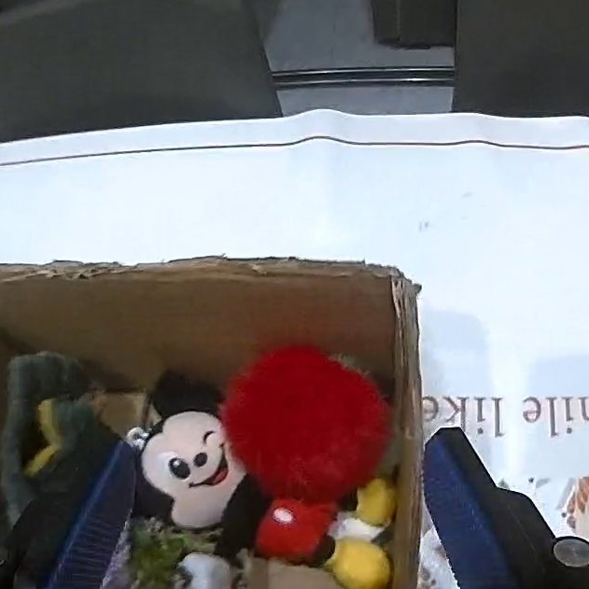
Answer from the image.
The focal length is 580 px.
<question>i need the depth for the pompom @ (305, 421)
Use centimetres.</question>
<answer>24.9 cm, roughly.</answer>
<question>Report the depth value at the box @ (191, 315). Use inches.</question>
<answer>Depth: 10.3 in.</answer>
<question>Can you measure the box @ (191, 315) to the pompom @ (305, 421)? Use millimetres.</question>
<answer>Approximately 70 mm.</answer>
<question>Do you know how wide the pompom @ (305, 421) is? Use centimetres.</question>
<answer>The pompom @ (305, 421): about 6.9 cm.</answer>
